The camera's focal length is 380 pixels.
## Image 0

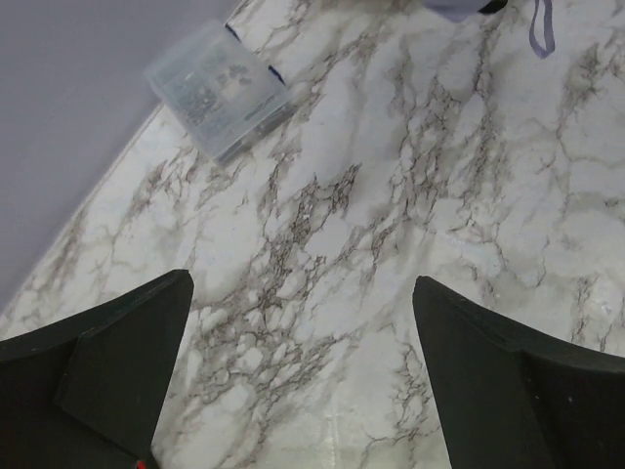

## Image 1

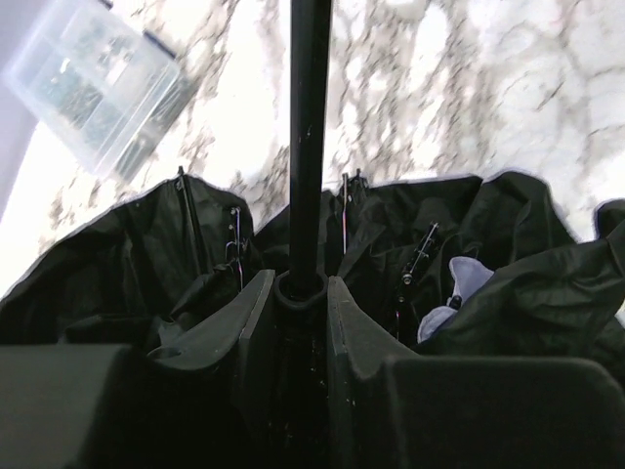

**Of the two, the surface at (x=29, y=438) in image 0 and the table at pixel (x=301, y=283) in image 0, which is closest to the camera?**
the surface at (x=29, y=438) in image 0

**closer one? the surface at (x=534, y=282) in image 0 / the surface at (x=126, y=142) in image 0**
the surface at (x=534, y=282) in image 0

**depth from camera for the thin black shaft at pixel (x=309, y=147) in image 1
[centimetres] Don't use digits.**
ten centimetres

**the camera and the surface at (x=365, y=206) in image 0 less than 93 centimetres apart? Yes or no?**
yes

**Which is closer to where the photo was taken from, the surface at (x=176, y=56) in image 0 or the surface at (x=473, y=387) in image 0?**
the surface at (x=473, y=387) in image 0

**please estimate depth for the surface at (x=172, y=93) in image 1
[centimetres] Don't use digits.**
thirty-six centimetres

